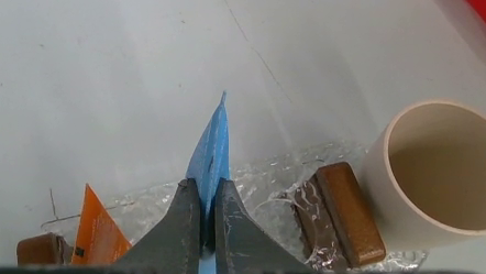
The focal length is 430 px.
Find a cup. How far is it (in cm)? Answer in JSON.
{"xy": [444, 176], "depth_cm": 27.8}
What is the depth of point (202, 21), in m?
0.40
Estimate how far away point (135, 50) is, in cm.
37.7
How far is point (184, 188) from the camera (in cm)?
13.5
